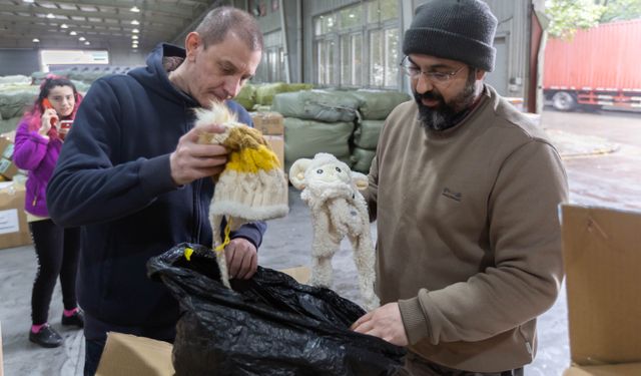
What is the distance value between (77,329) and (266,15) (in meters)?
12.6

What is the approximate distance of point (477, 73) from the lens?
115 cm

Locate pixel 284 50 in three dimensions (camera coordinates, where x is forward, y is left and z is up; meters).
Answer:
(12.31, 0.93, 3.60)

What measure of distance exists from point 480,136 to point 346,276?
97.3 inches

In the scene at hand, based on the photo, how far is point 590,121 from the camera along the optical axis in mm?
12055

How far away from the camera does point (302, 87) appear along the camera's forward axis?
9.36 m

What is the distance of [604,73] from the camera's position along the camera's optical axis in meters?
13.2

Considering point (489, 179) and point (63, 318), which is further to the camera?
point (63, 318)

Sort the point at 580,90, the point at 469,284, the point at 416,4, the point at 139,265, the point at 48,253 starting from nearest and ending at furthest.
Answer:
the point at 469,284 → the point at 139,265 → the point at 48,253 → the point at 416,4 → the point at 580,90

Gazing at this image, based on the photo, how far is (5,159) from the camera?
3.93 metres

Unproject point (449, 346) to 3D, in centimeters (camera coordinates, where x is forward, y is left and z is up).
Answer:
(115, -32, -39)

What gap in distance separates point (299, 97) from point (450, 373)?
4804 mm

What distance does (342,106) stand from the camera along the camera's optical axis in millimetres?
5660

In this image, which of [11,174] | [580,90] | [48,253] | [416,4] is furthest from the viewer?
[580,90]

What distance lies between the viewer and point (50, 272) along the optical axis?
8.41 ft

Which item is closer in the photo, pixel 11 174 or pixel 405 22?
pixel 11 174

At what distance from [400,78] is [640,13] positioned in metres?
14.2

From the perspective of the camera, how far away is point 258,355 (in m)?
0.85

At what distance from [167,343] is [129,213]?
431mm

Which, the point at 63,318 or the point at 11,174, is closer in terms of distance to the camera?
the point at 63,318

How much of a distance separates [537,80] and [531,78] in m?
0.08

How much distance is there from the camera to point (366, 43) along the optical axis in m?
9.51

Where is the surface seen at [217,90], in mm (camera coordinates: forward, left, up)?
(1248, 273, 259)
